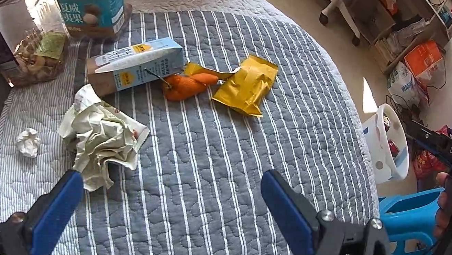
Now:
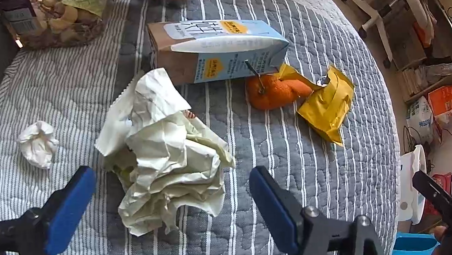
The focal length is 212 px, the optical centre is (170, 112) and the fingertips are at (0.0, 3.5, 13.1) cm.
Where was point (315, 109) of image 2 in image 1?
[229, 92]
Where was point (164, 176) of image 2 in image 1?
[93, 142]
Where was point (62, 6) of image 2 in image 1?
[34, 56]
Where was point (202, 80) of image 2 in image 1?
[123, 87]
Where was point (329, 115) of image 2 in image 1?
[242, 94]
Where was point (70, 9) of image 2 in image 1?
[39, 57]
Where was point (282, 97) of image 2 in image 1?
[188, 88]
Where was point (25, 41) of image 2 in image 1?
[15, 82]
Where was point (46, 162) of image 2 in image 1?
[34, 153]
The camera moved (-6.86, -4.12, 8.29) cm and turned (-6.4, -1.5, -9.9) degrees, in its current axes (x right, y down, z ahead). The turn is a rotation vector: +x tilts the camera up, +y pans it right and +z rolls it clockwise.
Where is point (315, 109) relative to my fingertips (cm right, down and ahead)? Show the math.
In image 1: (229, 92)
Lens distortion: too large to triangulate
Depth ≈ 19.7 cm
Right of the camera ≈ 16.2 cm
Down from the camera ≈ -0.3 cm
Offset = (right, down, depth) - fingertips = (16.2, -0.3, 19.7) - (0.0, 3.5, 13.1) = (16.2, -3.8, 6.6) cm
Between the fingers? no
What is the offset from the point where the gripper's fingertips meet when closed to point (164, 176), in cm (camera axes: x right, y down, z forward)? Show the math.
In image 1: (93, 142)
Lens distortion: small
Corrected for the turn = (93, 142) rotated by (6.4, 1.5, 9.9) degrees = (98, 105)
Parallax in y = 105 - 176 = -71 px
Pixels from centre = 105 - 112 = -7 px
Depth = (focal length × move down - pixels from centre × move ahead) / parallax = (212 × (-4.12) - (-7) × 8.29) / (-71) = (-873.44 - (-58.03)) / (-71) = -815.41 / (-71) = 11.5 cm
Right of the camera = (x - centre x) × depth / focal length = (164 - 170) × 11.5 / 212 = -0.3 cm
Down from the camera = (y - centre y) × depth / focal length = (176 - 112) × 11.5 / 212 = 3.5 cm
Offset = (right, down, depth) - fingertips = (-0.3, 3.5, 11.5) - (0.0, 3.5, 13.1) = (-0.3, 0.0, -1.6) cm
Between the fingers? yes
